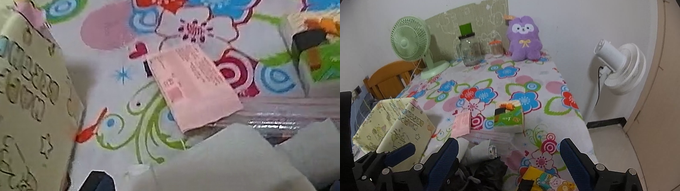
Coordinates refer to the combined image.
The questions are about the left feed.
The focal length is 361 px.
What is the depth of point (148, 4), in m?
0.309
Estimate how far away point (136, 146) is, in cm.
21.3
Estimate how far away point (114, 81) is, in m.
0.250
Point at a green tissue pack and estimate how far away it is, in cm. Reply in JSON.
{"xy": [333, 55], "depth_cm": 22.7}
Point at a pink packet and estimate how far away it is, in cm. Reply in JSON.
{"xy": [198, 84], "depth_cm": 22.0}
